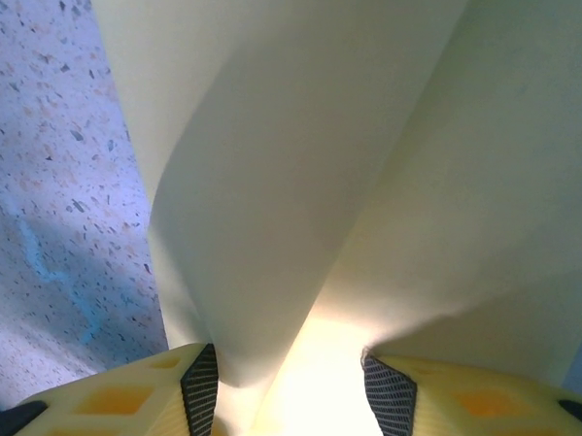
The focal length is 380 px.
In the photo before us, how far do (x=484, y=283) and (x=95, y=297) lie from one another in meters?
0.136

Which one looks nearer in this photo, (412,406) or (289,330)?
(412,406)

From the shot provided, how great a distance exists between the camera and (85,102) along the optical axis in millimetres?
93

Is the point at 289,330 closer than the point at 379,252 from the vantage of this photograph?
No

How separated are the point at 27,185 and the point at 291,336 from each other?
0.103 meters

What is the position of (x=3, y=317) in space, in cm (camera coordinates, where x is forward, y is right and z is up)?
(21.7, -16.5, -5.7)

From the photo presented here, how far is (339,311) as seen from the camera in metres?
0.084

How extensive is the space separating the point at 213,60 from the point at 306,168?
0.026m

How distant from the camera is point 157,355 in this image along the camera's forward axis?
0.082 metres

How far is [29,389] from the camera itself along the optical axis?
0.277m

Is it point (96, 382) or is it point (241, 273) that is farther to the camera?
point (241, 273)

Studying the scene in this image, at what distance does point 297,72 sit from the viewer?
0.063m

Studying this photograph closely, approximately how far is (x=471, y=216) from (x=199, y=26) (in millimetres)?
57

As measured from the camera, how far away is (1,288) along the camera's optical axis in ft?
0.639

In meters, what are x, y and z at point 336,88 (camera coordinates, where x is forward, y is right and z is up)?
(0.061, 0.007, 0.021)

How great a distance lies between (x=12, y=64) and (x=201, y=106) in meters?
0.064

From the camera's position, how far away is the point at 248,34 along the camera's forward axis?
6.3 centimetres

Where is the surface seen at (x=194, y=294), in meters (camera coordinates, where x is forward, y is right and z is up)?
(0.105, -0.027, -0.021)

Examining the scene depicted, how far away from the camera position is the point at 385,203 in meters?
0.067

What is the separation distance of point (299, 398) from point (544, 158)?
87 millimetres

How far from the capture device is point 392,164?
63 mm
